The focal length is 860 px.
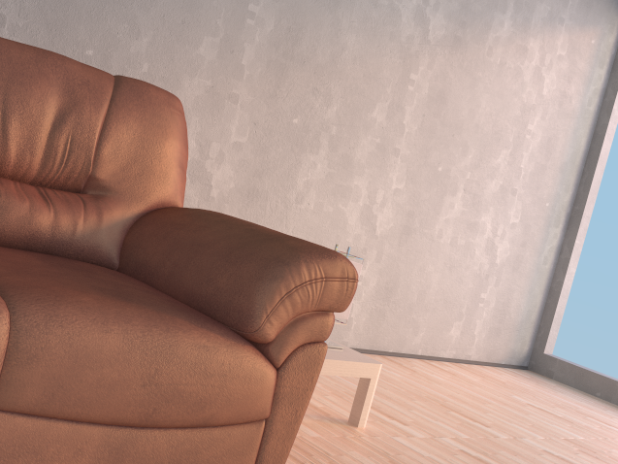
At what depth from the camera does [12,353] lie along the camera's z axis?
5.12ft

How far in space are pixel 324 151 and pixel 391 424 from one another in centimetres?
148

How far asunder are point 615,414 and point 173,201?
3.26 metres

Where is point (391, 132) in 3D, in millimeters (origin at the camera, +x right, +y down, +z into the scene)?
(425, -512, 4430)

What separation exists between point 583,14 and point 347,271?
385 centimetres

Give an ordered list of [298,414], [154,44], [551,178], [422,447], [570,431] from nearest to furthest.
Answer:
[298,414] < [422,447] < [154,44] < [570,431] < [551,178]

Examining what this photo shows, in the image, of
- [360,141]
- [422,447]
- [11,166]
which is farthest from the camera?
[360,141]

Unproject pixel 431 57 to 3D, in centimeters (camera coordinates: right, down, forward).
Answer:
(64, -91, 450)

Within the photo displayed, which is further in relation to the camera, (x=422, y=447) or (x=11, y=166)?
(x=422, y=447)

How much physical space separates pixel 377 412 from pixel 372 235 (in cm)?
132

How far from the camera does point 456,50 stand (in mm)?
4606

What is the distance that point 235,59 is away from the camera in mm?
3765

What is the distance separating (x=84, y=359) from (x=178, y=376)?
0.21 metres

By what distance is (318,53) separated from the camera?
4.04 meters

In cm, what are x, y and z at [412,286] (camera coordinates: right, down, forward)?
(58, 31, 477)

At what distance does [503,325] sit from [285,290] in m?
3.70

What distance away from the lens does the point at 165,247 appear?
224 cm

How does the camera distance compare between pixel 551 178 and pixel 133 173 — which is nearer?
pixel 133 173

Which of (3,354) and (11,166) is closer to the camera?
(3,354)

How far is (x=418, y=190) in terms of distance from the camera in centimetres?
464

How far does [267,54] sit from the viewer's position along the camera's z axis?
386 cm

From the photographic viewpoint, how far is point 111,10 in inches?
133

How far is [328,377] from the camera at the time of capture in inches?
149
